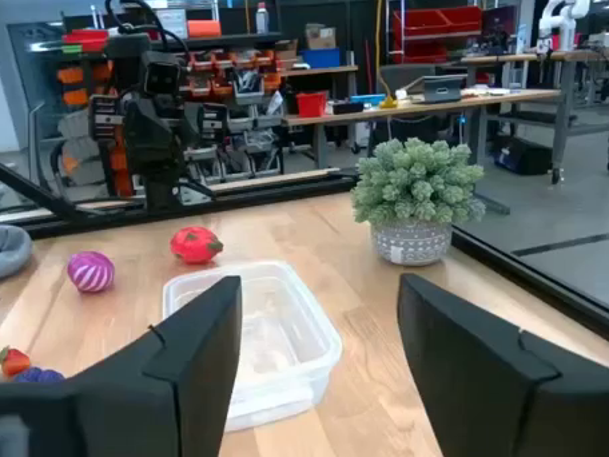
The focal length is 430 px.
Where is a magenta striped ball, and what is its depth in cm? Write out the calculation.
Location: (90, 265)
Edge pixels: (90, 251), (90, 291)
Size in the image = 291 - 251 = 40 px
True size ≈ 4.7 cm
Distance from the camera = focal length · true size / size in the image = 430 · 4.7 / 40 = 50.5 cm
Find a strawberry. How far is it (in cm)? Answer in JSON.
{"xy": [12, 358], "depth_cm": 37.7}
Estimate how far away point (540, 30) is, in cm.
324.9
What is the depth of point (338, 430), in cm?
29.4
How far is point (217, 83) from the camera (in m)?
2.202
